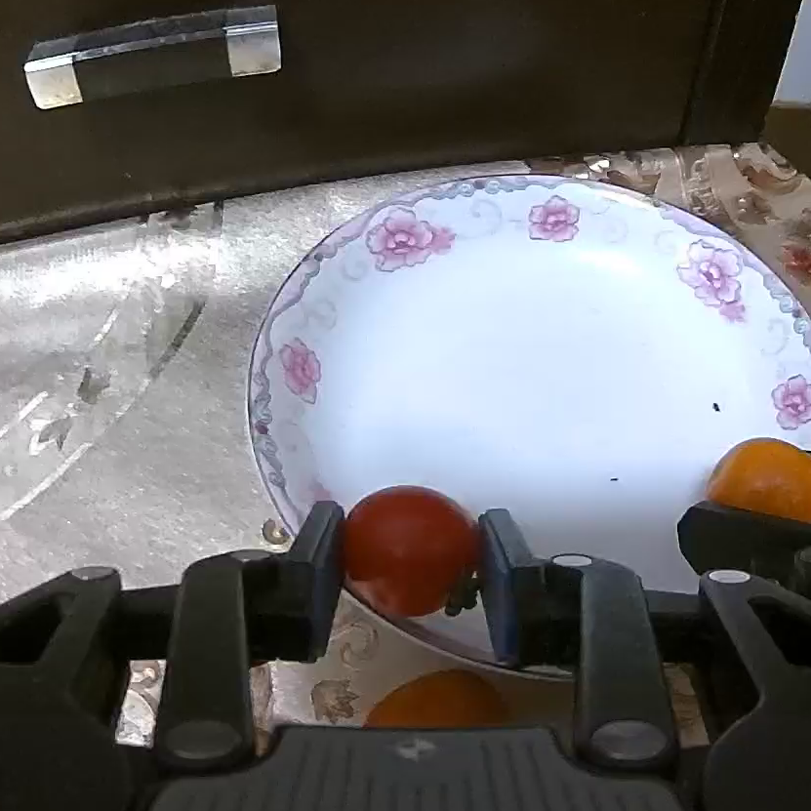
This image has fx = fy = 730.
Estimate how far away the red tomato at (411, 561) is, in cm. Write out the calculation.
Actual size ≈ 2.6 cm
Opposite edges: (411, 486), (411, 617)
Apparent size = 617 − 486 = 131 px
Depth = focal length × actual size ÷ apparent size = 730 × 2.6 ÷ 131 = 14.5 cm
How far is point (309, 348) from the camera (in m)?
0.22
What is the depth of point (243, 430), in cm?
22.6
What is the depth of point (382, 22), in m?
0.24
